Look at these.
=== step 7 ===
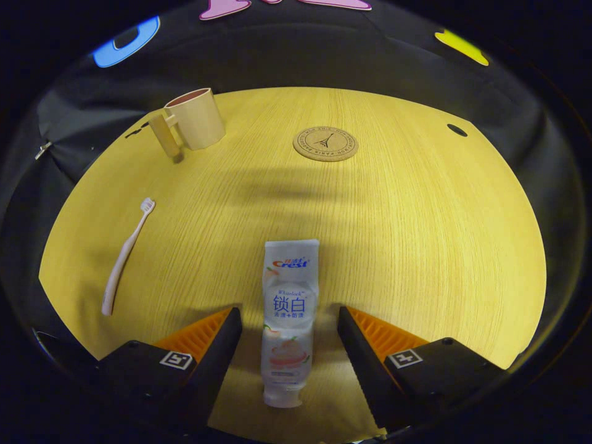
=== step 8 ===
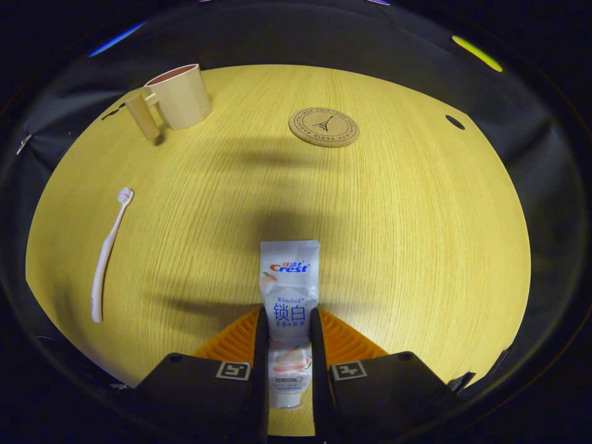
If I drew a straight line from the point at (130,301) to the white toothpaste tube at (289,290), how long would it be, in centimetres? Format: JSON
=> {"estimate_cm": 16.7}
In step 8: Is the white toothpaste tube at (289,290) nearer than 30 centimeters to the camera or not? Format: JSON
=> {"estimate": true}
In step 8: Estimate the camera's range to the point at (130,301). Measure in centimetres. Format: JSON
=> {"estimate_cm": 13.2}
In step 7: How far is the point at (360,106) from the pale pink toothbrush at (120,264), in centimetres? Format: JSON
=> {"estimate_cm": 52.8}
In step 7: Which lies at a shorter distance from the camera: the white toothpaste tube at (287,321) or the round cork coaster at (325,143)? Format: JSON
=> {"estimate": "white toothpaste tube"}
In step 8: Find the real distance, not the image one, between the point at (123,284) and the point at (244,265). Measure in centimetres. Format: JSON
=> {"estimate_cm": 14.3}
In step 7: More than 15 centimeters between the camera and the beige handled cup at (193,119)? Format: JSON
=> {"estimate": true}
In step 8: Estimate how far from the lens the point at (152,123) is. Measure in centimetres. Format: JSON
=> {"estimate_cm": 17.1}
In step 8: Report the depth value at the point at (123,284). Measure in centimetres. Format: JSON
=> {"estimate_cm": 13.8}
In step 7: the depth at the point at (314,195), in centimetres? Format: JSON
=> {"estimate_cm": 21.6}
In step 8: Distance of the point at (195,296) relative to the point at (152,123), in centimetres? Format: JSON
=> {"estimate_cm": 23.8}
